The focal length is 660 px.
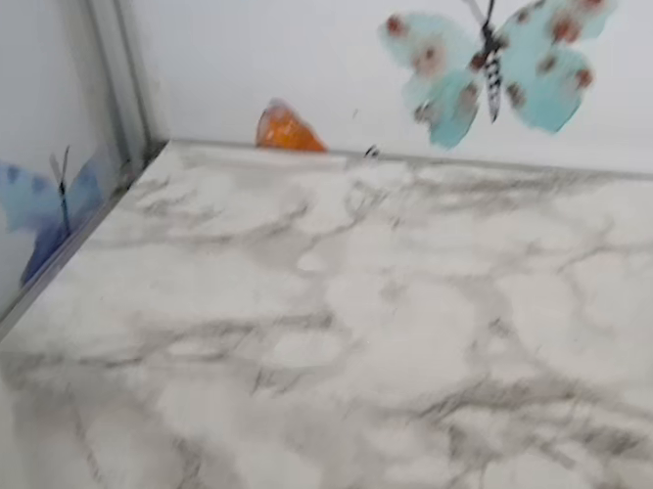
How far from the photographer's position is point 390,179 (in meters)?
0.447

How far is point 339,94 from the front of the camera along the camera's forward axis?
1.601 feet

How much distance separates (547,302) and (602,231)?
0.080m

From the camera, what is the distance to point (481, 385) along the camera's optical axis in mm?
292

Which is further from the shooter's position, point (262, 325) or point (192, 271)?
point (192, 271)

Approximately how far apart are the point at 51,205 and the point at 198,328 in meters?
0.210

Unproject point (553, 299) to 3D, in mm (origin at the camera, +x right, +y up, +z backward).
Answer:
(118, -28, -336)

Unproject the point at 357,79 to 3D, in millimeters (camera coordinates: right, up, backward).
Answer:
(24, 108, -480)

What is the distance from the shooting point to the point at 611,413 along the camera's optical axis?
27.6 cm

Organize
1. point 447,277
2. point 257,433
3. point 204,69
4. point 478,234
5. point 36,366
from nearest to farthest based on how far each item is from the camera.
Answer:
1. point 257,433
2. point 36,366
3. point 447,277
4. point 478,234
5. point 204,69

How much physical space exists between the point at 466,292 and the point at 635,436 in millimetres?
109

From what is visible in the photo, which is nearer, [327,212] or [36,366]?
[36,366]

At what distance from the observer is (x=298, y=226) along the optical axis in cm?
40.4

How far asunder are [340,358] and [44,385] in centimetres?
13.7

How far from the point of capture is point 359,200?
16.70 inches

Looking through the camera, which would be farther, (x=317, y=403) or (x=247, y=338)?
(x=247, y=338)

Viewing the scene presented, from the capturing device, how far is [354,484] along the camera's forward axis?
0.256m

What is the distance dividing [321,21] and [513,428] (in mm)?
301

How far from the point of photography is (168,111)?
20.84 inches

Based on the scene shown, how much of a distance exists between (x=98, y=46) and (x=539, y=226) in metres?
0.341

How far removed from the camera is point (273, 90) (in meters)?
0.500

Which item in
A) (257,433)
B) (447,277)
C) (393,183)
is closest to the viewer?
(257,433)

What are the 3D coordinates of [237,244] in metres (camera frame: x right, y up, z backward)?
(-0.051, -0.002, -0.390)
